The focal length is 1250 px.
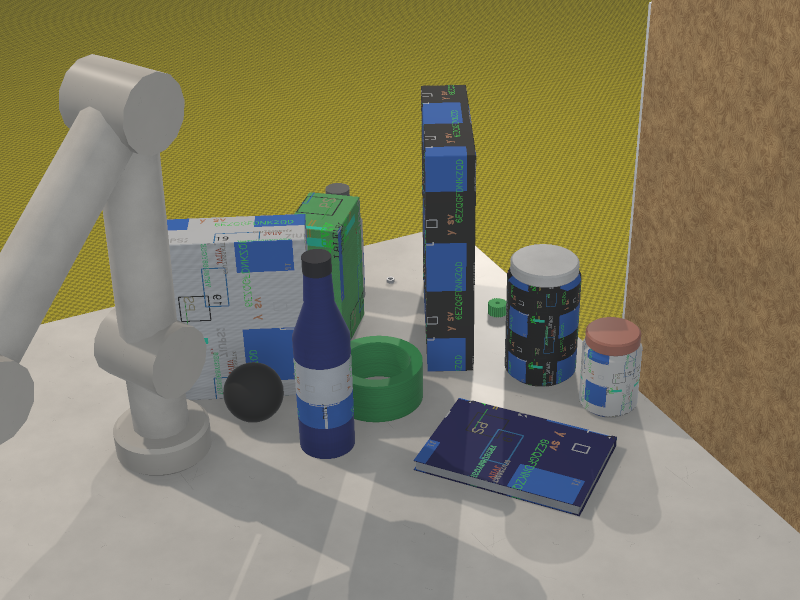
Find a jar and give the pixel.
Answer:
(542,314)

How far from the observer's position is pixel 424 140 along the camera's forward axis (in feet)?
4.485

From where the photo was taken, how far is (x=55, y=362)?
4.938 feet

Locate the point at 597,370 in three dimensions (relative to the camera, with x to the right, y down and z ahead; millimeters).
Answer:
(214, 76, 1355)

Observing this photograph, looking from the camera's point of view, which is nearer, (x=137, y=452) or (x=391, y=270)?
(x=137, y=452)

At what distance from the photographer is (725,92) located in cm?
167.6

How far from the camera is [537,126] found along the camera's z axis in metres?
4.009

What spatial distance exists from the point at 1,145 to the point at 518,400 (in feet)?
9.728

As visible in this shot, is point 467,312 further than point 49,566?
Yes

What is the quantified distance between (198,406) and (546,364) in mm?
392

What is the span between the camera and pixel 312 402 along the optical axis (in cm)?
129.9

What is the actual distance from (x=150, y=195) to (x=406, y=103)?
3076 millimetres

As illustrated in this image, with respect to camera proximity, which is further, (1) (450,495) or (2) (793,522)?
(2) (793,522)

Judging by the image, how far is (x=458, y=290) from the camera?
1.415 metres

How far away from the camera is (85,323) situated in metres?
1.580

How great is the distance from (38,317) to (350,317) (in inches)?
19.85

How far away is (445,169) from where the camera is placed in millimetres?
1338

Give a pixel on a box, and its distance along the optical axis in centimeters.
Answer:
[448, 227], 137.4 centimeters

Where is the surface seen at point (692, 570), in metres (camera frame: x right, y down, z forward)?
(0.276, 0.255, 1.179)
